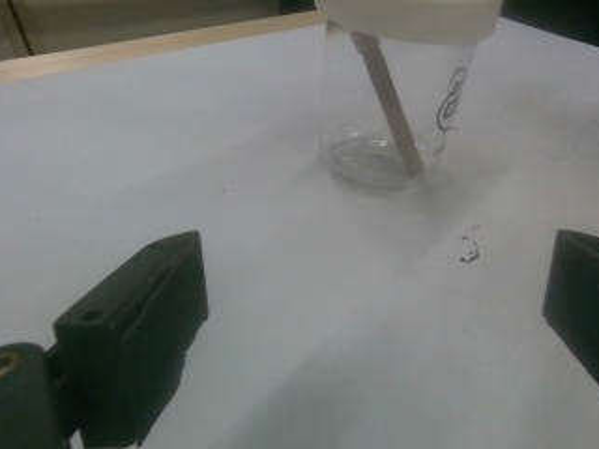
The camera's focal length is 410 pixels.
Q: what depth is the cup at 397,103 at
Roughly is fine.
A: The cup at 397,103 sits about 0.18 meters away.
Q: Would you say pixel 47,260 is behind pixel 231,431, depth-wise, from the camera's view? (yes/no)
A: yes
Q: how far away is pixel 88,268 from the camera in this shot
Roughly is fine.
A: Depth: 0.18 meters.
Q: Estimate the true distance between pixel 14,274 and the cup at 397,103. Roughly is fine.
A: Straight line: 0.18 meters.
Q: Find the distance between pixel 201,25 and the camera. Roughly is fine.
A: That's 1.52 meters.
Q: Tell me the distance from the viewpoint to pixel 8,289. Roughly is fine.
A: Estimated at 0.17 meters.
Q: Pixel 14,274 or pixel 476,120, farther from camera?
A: Pixel 476,120.
